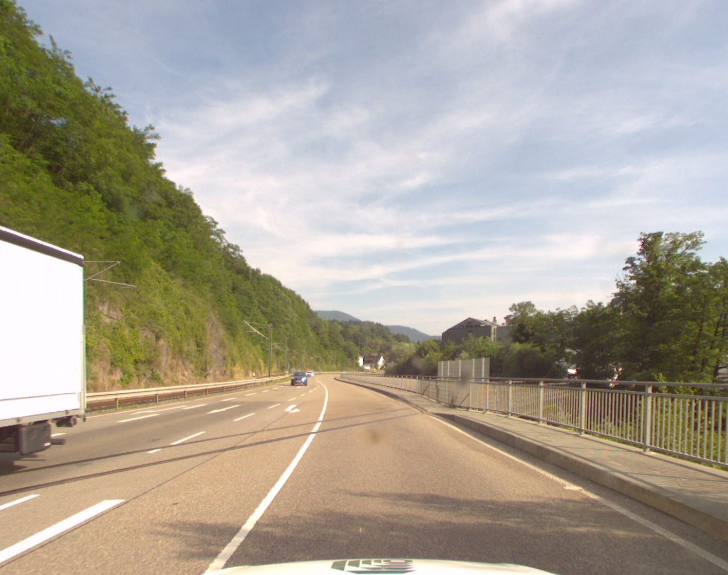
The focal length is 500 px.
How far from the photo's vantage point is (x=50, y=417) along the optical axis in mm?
7853

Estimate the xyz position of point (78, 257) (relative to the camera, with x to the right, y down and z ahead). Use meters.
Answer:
(-5.10, -0.47, 9.13)

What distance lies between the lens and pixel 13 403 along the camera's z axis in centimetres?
715

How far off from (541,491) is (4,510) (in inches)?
260

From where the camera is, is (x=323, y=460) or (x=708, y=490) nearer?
(x=708, y=490)

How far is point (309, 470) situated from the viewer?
767cm

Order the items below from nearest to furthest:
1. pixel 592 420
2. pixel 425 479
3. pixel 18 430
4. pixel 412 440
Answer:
pixel 425 479, pixel 18 430, pixel 592 420, pixel 412 440

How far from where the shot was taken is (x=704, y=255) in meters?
58.2

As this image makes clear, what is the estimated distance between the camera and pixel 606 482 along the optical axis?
6.23m

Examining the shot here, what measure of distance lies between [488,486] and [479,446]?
3665 millimetres

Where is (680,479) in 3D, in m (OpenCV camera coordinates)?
(3.95, 2.36, 5.89)

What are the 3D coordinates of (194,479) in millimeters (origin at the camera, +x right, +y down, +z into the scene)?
(-2535, 2835, 7109)

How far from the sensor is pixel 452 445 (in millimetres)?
10199

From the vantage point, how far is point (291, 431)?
1273 centimetres

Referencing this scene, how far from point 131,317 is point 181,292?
15957 millimetres

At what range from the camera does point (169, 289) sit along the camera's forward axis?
50257 mm

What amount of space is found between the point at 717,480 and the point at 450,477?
132 inches

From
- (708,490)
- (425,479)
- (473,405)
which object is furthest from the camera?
(473,405)

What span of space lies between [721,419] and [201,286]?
206 ft

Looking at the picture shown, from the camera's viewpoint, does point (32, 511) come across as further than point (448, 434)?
No

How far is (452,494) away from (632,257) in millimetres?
62557

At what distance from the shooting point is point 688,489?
17.8 ft

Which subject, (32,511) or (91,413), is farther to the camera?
(91,413)
